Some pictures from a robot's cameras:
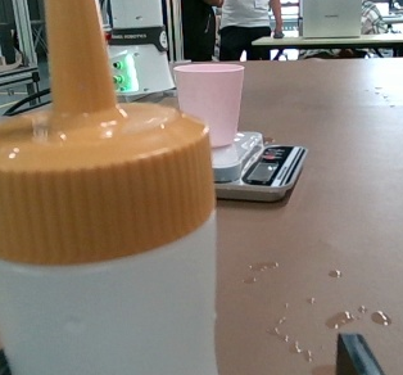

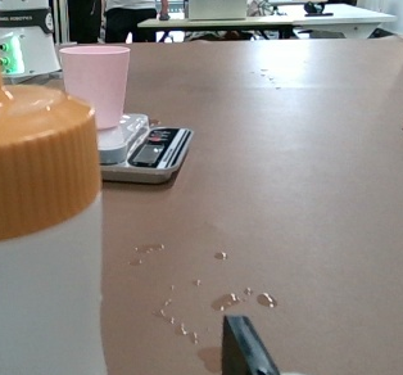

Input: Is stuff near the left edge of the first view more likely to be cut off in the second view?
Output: yes
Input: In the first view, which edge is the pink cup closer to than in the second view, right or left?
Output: right
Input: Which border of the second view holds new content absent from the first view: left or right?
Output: right
